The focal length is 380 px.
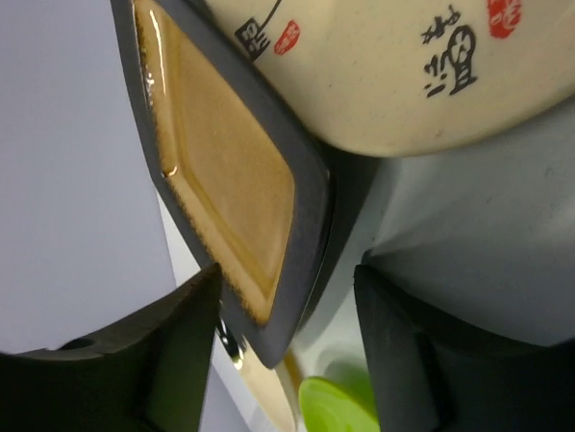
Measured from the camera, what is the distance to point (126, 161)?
39.5 centimetres

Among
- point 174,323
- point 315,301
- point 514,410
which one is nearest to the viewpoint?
point 514,410

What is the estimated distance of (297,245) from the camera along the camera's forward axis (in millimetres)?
142

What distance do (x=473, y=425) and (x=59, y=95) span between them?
0.36 meters

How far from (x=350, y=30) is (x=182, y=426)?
0.11 meters

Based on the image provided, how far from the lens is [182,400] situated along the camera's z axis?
97 mm

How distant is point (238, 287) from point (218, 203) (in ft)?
0.19

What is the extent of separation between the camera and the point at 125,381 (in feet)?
0.21

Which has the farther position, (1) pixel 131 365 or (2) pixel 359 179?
(2) pixel 359 179

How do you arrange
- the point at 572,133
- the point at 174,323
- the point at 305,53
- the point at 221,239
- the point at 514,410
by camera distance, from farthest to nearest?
the point at 221,239 > the point at 305,53 > the point at 174,323 > the point at 572,133 > the point at 514,410

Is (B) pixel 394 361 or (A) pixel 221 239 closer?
(B) pixel 394 361

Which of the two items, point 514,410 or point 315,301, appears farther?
point 315,301

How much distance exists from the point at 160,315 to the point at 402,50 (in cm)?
8.7

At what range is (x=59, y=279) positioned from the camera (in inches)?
18.39

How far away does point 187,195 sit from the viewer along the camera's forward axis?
0.29 metres

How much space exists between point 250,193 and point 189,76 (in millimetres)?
73

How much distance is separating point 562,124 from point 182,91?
0.20m

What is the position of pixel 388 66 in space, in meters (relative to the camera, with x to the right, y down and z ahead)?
(0.025, -0.036, 0.091)

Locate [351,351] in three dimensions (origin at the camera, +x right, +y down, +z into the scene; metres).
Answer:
(0.032, 0.067, 0.186)

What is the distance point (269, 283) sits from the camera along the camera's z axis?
0.23 m

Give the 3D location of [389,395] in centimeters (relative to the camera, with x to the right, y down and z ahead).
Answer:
(2.9, 5.0, 10.4)

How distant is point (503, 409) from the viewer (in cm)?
5.4

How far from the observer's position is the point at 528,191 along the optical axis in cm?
8.3
